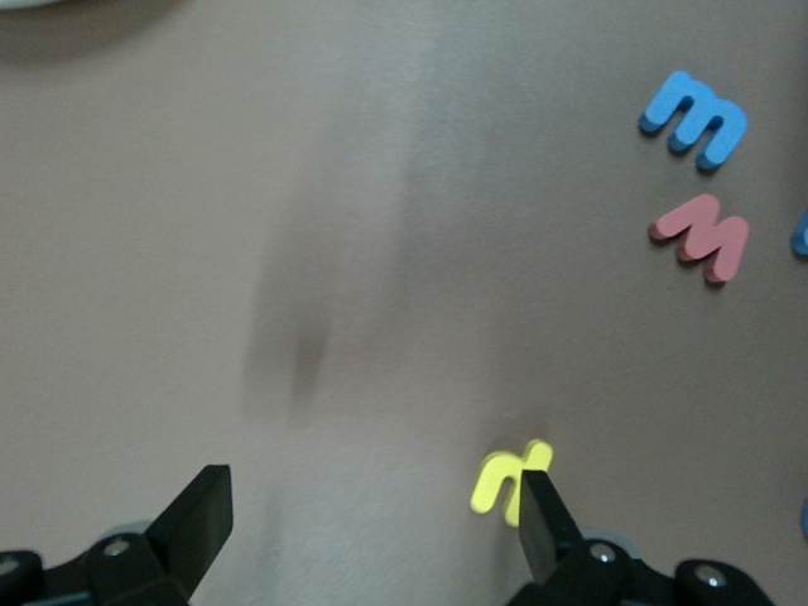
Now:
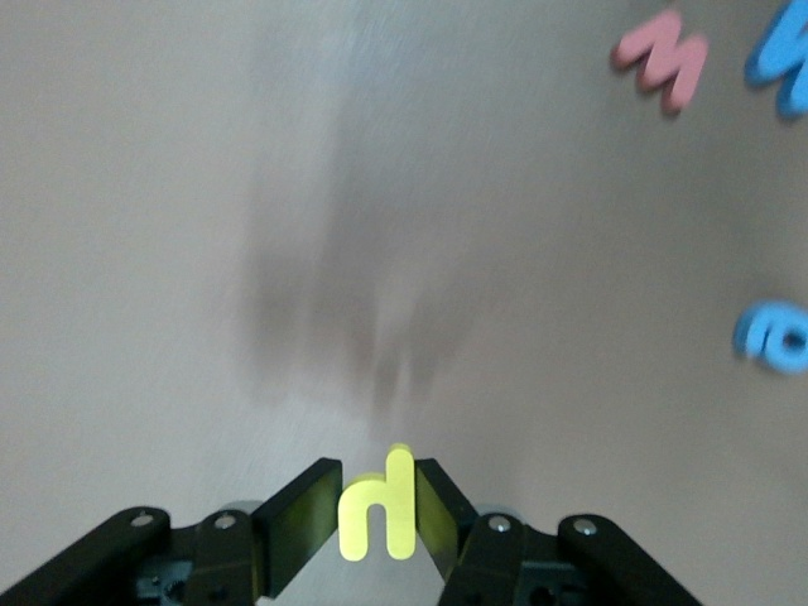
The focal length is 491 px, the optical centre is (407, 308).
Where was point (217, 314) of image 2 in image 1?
[261, 473]
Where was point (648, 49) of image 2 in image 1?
[686, 229]
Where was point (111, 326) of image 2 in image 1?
[163, 480]
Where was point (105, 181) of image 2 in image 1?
[169, 345]
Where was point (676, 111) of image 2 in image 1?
[720, 283]
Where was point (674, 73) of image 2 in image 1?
[716, 250]
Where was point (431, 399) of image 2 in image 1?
[467, 570]
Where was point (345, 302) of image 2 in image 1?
[383, 466]
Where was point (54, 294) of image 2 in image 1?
[116, 447]
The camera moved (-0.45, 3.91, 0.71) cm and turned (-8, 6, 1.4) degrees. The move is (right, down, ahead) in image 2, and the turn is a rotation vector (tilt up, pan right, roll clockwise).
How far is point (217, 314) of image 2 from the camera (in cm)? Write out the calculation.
In image 1: (261, 473)
Lens distortion: small
With the camera's turn undone = (261, 473) rotated by (8, -6, -1.4) degrees = (213, 408)
Shift in y = 408 - 314 = 94 px
Pixels from centre = 408 - 308 = 100 px
Depth = (focal length × move down - pixels from centre × move ahead) / shift = (491 × 3.91 - 100 × 0.71) / 94 = (1919.81 - 71) / 94 = 1848.81 / 94 = 19.7 cm
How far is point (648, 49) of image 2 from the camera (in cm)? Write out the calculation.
In image 1: (686, 229)
Lens distortion: small
With the camera's turn undone = (686, 229) rotated by (8, -6, -1.4) degrees = (627, 157)
Shift in y = 157 - 49 = 108 px
Pixels from centre = 157 - 308 = -151 px
Depth = (focal length × move down - pixels from centre × move ahead) / shift = (491 × 3.91 - (-151) × 0.71) / 108 = (1919.81 - (-107.21)) / 108 = 2027.02 / 108 = 18.8 cm
